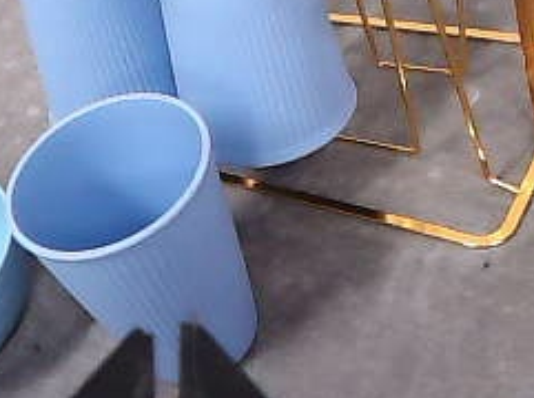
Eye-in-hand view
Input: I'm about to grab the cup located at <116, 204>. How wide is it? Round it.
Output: ~3 inches
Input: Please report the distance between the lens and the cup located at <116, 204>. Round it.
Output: ~17 inches
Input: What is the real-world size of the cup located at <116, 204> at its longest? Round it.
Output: ~5 inches
